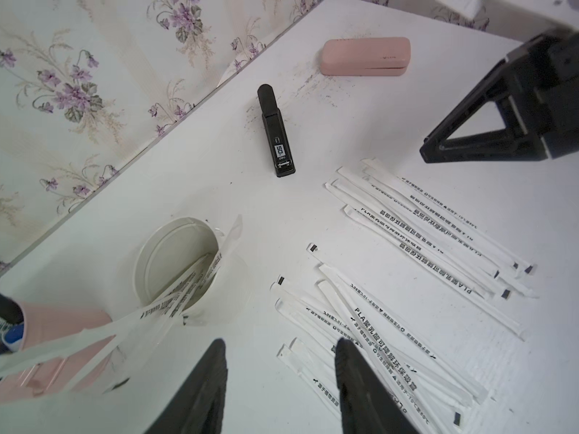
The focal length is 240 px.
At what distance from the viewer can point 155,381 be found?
0.994 feet

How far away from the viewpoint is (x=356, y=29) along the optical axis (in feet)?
1.786

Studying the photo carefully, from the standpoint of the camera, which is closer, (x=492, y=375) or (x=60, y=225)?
(x=492, y=375)

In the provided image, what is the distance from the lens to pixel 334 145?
0.416m

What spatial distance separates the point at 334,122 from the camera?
0.438 m

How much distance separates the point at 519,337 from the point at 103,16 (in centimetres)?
68.4

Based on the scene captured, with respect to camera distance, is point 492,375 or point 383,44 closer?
point 492,375

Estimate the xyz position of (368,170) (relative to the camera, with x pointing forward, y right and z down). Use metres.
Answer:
(0.384, 0.125, -0.068)

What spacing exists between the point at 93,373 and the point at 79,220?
253 mm

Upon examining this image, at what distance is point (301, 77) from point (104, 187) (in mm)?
448

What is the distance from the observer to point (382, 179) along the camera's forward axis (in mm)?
372

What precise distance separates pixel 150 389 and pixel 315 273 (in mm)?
244

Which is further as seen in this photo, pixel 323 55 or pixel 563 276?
pixel 323 55

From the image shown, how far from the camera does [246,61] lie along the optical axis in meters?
0.583

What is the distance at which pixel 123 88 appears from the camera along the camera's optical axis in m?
0.431

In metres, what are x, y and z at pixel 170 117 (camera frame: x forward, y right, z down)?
(0.518, -0.256, -0.200)

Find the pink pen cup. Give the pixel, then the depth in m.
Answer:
(55, 326), 0.263 m

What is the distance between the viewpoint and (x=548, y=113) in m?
0.155
